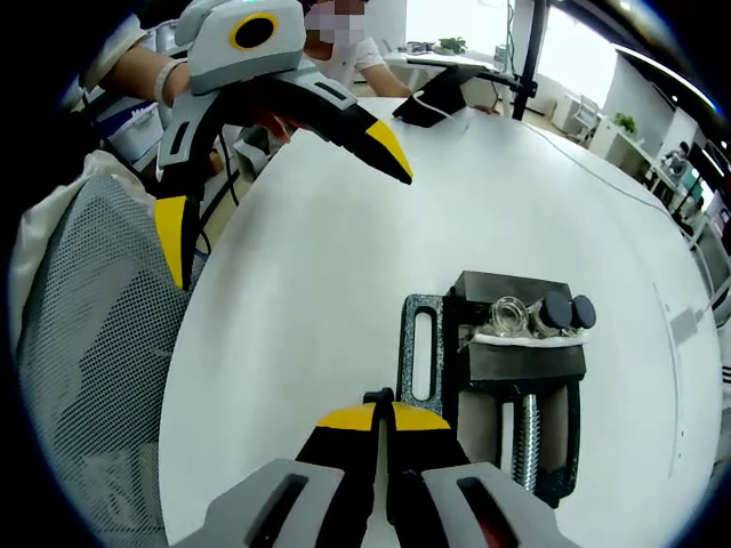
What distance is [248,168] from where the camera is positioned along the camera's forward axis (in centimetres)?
80.4

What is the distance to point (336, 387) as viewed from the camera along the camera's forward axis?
13.8 cm

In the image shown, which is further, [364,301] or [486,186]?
[486,186]

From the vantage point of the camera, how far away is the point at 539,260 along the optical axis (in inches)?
7.42

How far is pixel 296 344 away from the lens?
0.152 meters

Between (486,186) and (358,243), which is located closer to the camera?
(358,243)

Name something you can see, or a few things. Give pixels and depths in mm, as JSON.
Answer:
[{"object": "vise", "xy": [520, 365], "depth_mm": 101}]

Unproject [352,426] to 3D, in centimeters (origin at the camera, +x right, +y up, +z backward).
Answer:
(-1.0, -5.2, -8.2)

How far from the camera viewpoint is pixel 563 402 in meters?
0.102

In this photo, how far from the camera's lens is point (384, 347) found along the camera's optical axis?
0.496 feet

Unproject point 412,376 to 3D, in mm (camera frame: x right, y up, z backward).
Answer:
(21, -52, -139)

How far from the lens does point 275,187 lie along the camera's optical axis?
0.783 feet

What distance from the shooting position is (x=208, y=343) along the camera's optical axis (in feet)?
0.489

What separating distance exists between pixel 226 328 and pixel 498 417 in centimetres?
18.9

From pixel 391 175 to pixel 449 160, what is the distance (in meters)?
0.160

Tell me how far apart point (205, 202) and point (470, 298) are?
1651 mm

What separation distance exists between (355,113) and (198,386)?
0.734ft
